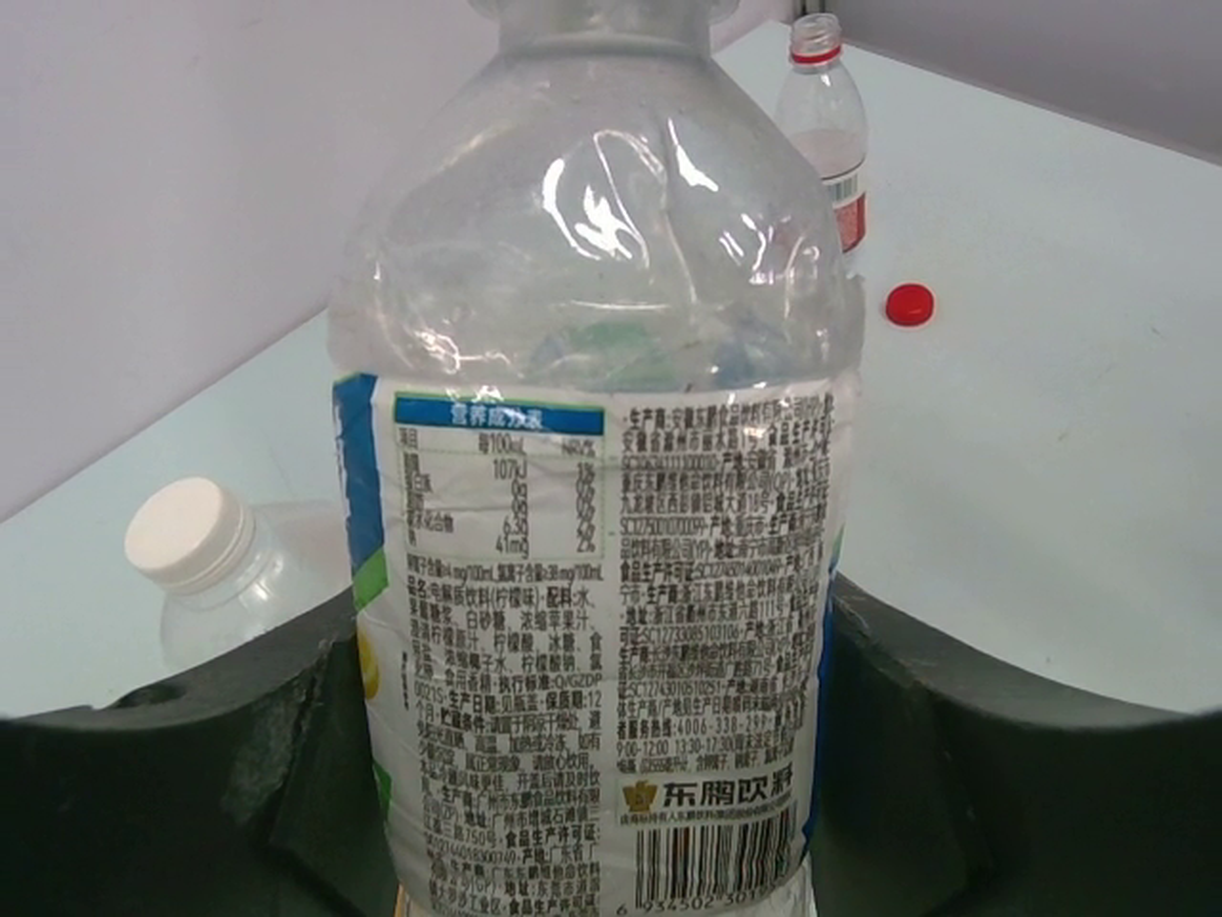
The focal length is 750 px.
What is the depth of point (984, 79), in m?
0.71
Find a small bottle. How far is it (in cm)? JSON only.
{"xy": [239, 568], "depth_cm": 28.3}
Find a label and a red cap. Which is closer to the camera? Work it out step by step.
Label: at (592, 577), depth ≈ 8.0 cm
Red cap: at (909, 304), depth ≈ 53.5 cm
Compare the depths: 8.0 < 53.5
Closer: label
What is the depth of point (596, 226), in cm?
8.0
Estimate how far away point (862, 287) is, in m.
0.55
